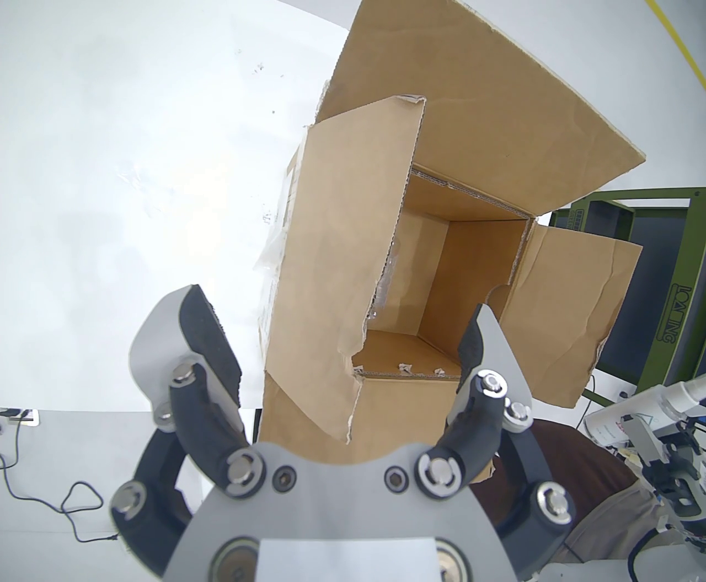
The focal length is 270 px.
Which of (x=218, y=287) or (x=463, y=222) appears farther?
(x=463, y=222)

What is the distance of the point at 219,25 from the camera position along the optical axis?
30.1 centimetres

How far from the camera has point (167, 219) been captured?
0.337 metres

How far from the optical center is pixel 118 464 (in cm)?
94.1

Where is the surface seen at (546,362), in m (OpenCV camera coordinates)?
(0.279, 0.095, 0.348)

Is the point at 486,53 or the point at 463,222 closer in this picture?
the point at 486,53

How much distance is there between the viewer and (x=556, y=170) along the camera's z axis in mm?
255

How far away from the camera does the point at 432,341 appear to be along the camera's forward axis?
475mm

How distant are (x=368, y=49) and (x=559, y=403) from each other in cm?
45.7

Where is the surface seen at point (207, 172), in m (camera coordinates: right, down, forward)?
(-0.180, -0.159, 0.339)

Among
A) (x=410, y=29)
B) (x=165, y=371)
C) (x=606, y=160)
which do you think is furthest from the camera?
(x=606, y=160)

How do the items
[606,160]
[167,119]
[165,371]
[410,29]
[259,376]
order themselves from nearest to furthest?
1. [165,371]
2. [410,29]
3. [606,160]
4. [167,119]
5. [259,376]

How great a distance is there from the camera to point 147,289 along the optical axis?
34.9cm

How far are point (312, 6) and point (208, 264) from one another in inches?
39.73

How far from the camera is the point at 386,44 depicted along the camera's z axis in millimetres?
163

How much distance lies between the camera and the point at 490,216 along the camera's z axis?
1.231ft

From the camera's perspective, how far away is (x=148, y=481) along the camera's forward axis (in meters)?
0.068

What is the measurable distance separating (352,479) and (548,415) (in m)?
2.590

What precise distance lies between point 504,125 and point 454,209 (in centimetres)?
17.4

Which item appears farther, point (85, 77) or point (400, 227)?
point (400, 227)

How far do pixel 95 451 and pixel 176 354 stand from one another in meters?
1.328

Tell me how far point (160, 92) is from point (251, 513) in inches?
17.04

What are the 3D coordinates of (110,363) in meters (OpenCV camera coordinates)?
(-0.327, 0.099, 0.352)
